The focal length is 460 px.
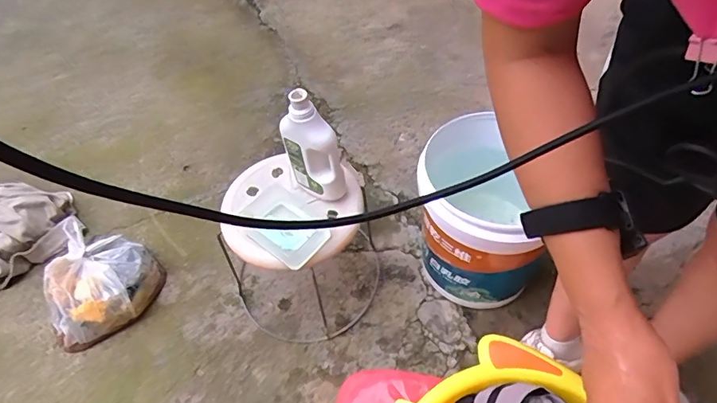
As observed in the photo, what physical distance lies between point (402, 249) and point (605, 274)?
85.8 cm

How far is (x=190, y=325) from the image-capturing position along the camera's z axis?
3.572 feet

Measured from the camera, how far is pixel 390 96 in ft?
5.036

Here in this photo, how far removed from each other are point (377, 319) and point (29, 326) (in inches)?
32.50

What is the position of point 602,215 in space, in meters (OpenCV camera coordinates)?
(0.182, 0.010, 0.346)

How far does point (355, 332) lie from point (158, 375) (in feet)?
1.458

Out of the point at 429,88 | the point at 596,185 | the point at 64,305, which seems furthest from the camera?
the point at 429,88

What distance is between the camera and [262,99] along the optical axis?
1552 mm

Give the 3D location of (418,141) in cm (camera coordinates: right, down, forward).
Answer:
(18.3, -18.4, 139.3)

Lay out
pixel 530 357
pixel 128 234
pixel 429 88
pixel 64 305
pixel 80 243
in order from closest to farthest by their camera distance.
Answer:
pixel 530 357 → pixel 64 305 → pixel 80 243 → pixel 128 234 → pixel 429 88

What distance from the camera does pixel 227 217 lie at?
22.9 centimetres

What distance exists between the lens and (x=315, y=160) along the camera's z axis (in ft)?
2.669

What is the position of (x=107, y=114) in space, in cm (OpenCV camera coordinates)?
(-87.1, -30.4, 157.9)

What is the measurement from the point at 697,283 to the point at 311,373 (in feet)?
2.374

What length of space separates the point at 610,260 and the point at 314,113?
52.9cm

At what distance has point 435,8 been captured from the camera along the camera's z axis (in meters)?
1.723

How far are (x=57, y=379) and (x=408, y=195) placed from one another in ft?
3.077

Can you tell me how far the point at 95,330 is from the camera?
1034mm

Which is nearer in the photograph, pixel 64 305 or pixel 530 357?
pixel 530 357

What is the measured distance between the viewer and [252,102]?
5.098 feet

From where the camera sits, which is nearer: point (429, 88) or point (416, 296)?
point (416, 296)

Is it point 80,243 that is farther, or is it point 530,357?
point 80,243

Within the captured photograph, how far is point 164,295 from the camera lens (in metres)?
1.142
